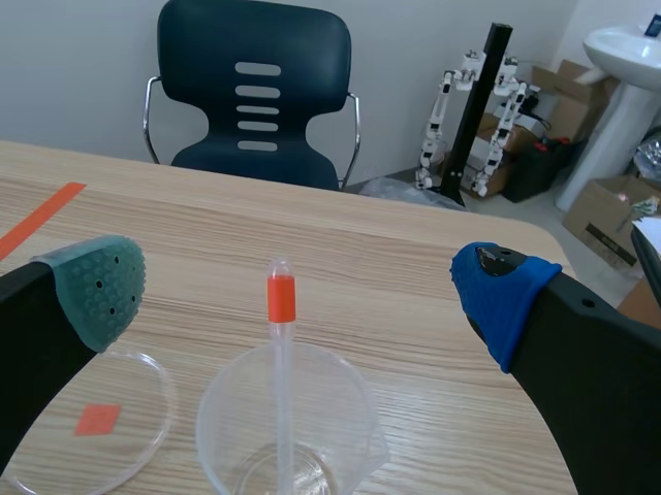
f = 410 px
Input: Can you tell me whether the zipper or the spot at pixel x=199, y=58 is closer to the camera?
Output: I can't find the zipper in this picture.
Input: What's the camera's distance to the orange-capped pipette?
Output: It's 190 millimetres away.
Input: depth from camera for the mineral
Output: I don't see any mineral in this image.
